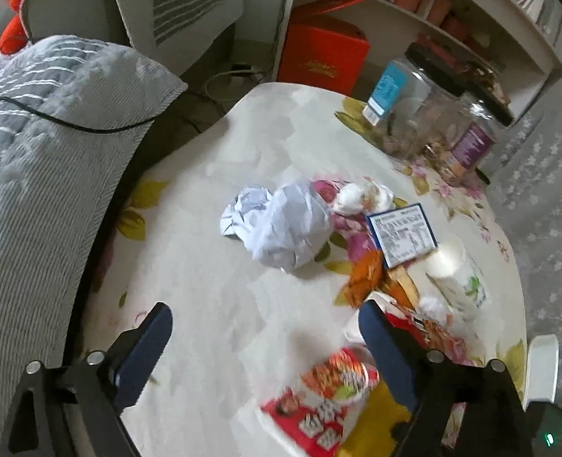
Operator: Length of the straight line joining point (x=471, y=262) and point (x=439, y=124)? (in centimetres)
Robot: It comes to 20.3cm.
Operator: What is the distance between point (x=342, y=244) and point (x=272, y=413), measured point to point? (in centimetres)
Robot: approx 17.1cm
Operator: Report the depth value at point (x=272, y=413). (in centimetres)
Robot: Around 14.0cm.
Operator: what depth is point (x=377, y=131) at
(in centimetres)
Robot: Roughly 32.7cm.
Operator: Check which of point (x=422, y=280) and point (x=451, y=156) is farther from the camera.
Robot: That would be point (x=451, y=156).
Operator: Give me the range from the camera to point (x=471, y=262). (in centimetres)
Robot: It's roughly 20.0cm from the lens.
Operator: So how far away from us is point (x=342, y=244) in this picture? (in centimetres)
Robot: The depth is 25.1cm.
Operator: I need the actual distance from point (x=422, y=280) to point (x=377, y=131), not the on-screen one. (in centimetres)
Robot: Straight line: 21.4cm.
